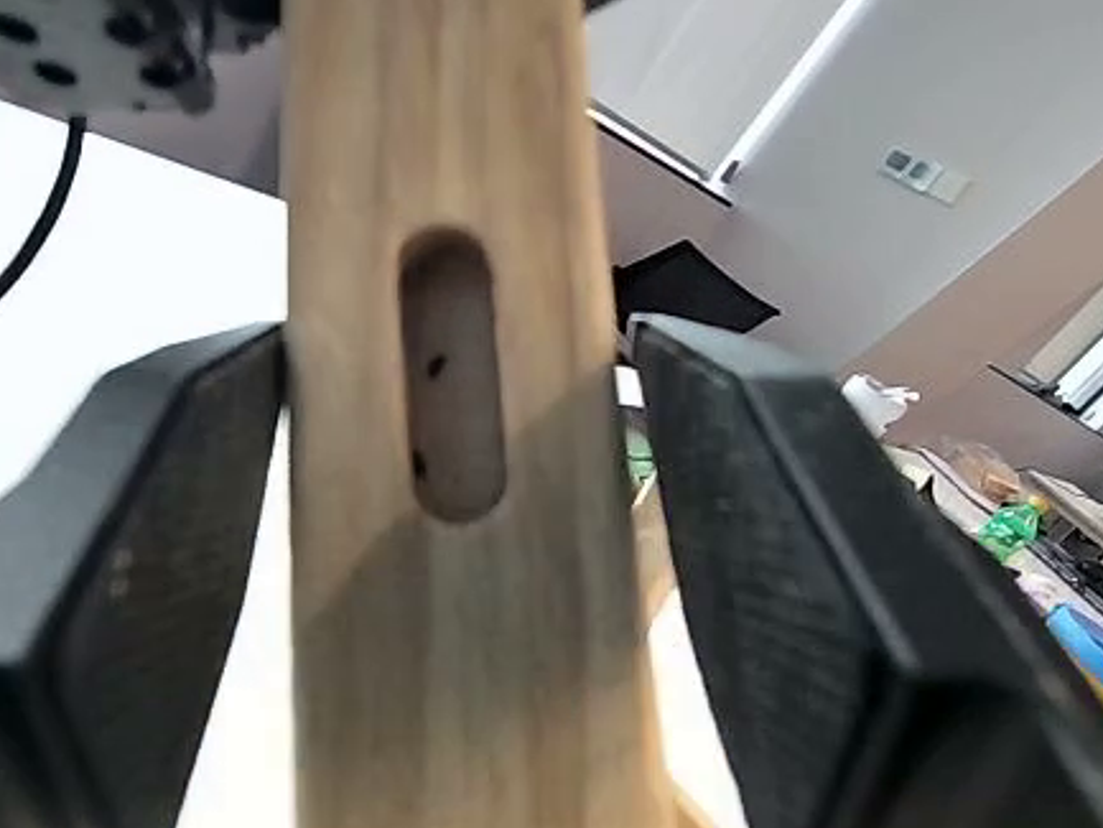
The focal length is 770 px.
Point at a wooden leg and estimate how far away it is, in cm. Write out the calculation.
Location: (475, 701)
Edge pixels: (293, 392), (609, 384)
Apparent size = sqrt((609 - 293)^2 + (392 - 384)^2) = 316 px
Actual size ≈ 3.8 cm
Depth = focal length * actual size / apparent size = 770 * 3.8 / 316 = 9.3 cm
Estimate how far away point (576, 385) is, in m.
0.094
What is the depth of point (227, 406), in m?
0.078
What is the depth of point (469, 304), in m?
0.099
